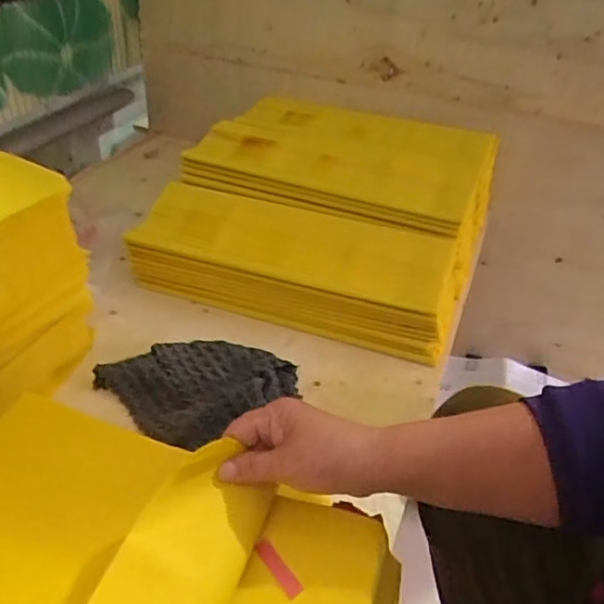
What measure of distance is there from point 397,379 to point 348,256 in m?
0.14

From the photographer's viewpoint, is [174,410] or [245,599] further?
[174,410]

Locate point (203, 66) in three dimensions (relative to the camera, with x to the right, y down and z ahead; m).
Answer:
(-0.176, -0.419, 1.030)

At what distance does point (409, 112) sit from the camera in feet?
3.01

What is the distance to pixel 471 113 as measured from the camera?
888mm

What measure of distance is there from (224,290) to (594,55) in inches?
24.53

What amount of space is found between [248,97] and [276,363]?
2.253ft

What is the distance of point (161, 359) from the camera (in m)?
0.57

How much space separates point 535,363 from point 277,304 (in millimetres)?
612

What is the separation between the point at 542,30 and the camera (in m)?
0.83

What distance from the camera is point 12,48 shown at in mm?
788

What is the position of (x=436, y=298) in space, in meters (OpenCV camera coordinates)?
(0.142, -0.003, 0.612)

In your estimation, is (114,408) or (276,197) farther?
(276,197)

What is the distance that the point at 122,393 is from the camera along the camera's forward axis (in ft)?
1.83

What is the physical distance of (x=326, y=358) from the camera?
0.62 m

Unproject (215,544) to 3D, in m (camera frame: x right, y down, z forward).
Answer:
(-0.056, 0.158, 0.378)

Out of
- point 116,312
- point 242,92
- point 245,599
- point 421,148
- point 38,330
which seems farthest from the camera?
point 242,92

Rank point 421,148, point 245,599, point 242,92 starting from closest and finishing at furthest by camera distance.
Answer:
point 245,599, point 421,148, point 242,92

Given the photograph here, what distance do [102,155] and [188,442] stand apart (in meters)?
0.83

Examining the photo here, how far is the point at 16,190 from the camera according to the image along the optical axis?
18.17 inches

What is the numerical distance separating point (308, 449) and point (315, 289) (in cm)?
25.9

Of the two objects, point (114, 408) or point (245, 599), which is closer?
point (245, 599)

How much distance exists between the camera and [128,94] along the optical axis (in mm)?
1087
